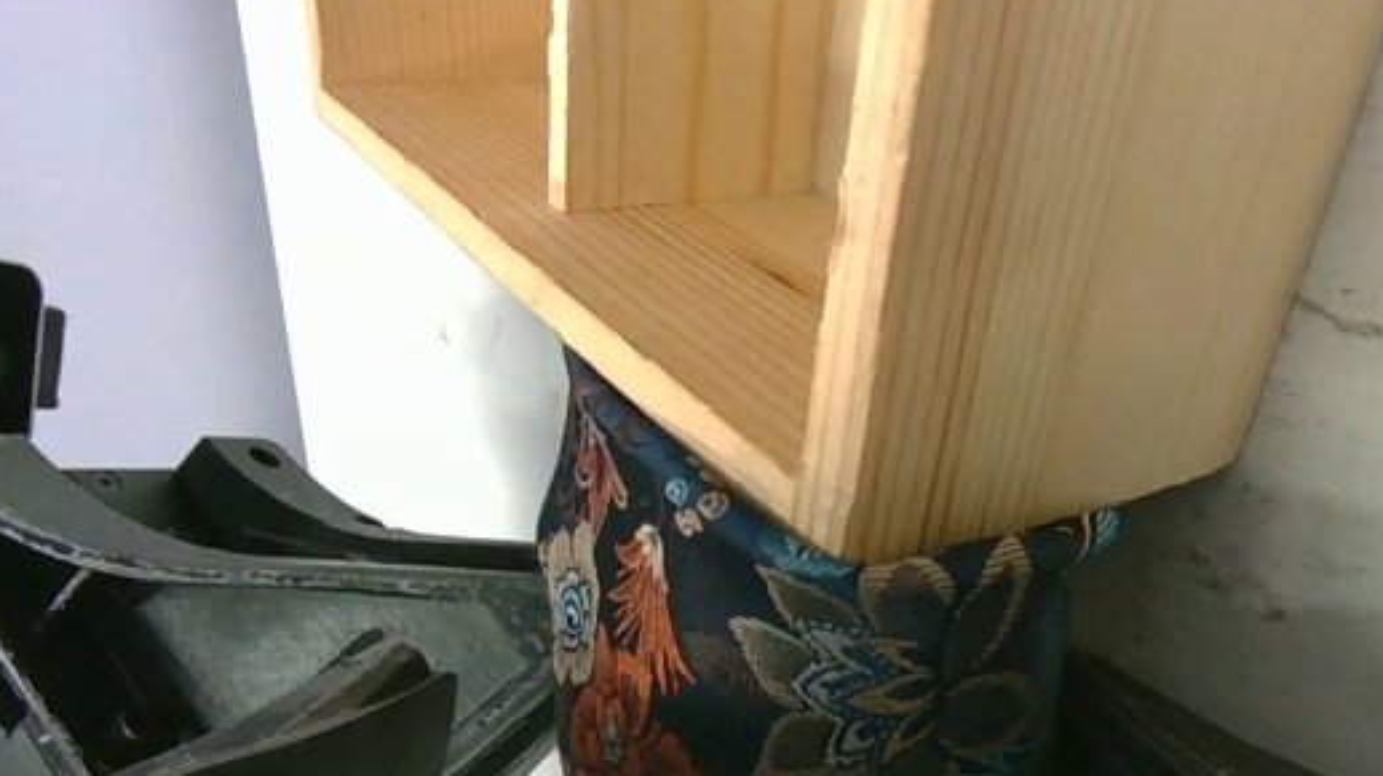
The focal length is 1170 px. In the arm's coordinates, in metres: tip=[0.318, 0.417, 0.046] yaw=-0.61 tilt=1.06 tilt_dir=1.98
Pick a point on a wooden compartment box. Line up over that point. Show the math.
Wooden compartment box: pixel (881, 143)
Spot straight below the gripper: (954, 594)
Offset right in the picture ≈ 0.045 m (measured in the arm's xy plane; from this camera angle, the point appears left of the landing spot)
Offset up in the picture ≈ 0.068 m
Picture right, in the arm's axes = (cos(yaw), sin(yaw)) = (cos(-0.61), sin(-0.61)) = (0.820, -0.573)
Picture up, in the arm's axes = (-sin(yaw), cos(yaw)) = (0.573, 0.820)
Move = offset right × picture right + offset up × picture up = 0.045 × (0.820, -0.573) + 0.068 × (0.573, 0.820) = (0.076, 0.030) m
New position = tip + move = (0.318, 0.417) + (0.076, 0.030) = (0.394, 0.447) m
Distance to move = √(0.076² + 0.030²) = 0.082 m
Lined up before moving (within 0.02 m)? 0.082 ≥ 0.02, so no
